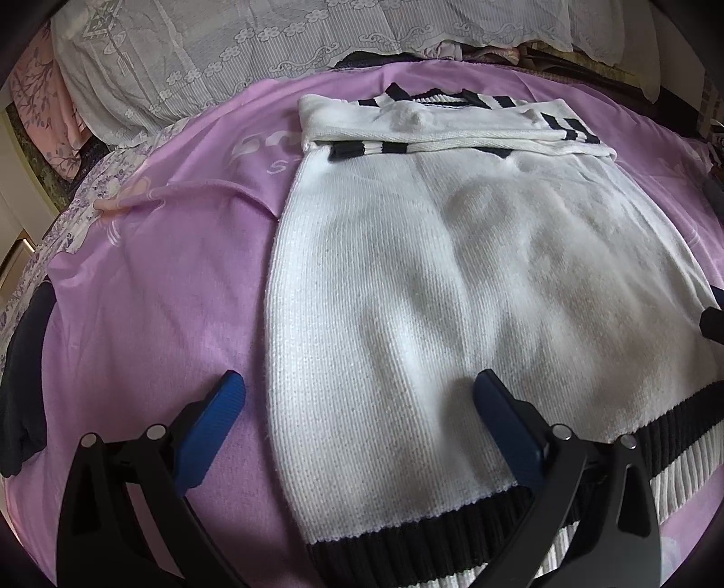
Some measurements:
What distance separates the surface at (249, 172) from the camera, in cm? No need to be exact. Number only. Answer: 20
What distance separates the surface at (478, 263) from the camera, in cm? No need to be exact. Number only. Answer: 12
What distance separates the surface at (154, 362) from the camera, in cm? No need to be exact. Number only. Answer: 11
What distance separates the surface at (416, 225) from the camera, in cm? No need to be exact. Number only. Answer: 15
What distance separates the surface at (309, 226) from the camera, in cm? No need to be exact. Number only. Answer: 15
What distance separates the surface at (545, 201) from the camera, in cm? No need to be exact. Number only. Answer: 14
